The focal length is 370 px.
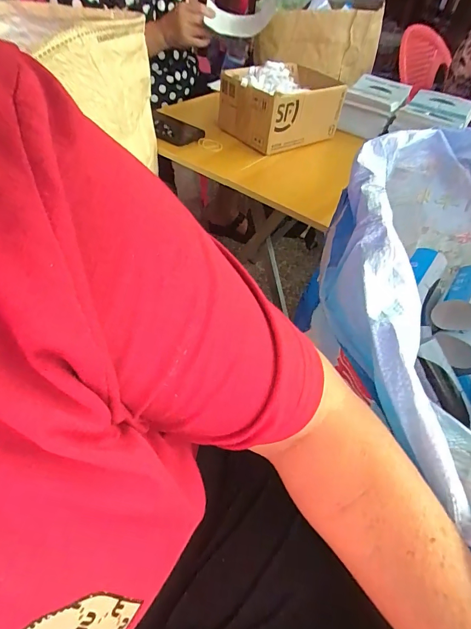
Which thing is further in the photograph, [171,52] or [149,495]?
[171,52]

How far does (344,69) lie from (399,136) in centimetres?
96.5

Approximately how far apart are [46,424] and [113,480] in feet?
0.115

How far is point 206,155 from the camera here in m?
0.708

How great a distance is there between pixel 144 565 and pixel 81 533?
46 mm

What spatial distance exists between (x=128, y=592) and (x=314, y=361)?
0.138 metres

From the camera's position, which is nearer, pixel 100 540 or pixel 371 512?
pixel 100 540

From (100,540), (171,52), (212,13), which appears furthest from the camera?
(171,52)

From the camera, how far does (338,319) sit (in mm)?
331

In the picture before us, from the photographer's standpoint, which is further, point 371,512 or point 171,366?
point 371,512

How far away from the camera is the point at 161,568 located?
0.567 feet

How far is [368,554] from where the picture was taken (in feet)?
0.644

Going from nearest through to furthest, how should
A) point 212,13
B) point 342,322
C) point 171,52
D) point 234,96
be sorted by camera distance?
point 342,322, point 234,96, point 212,13, point 171,52

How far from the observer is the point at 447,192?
432 millimetres

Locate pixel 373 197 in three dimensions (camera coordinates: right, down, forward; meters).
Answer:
(0.121, -0.102, 0.322)

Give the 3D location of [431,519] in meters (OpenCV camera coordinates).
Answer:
(0.104, 0.109, 0.198)

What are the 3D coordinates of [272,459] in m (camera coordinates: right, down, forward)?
(0.023, 0.092, 0.235)

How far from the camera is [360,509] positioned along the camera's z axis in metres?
0.200

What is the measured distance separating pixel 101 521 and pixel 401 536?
152mm

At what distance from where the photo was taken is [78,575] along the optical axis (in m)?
0.133

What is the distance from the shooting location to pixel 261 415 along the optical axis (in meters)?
0.184

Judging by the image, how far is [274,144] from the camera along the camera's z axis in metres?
0.693

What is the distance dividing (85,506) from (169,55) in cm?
116.2
